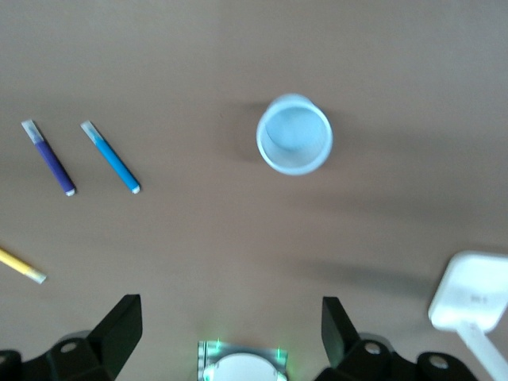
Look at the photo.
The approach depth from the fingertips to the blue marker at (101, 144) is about 13 inches.
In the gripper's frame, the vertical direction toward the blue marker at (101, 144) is up.
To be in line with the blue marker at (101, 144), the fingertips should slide 9 inches to the left.
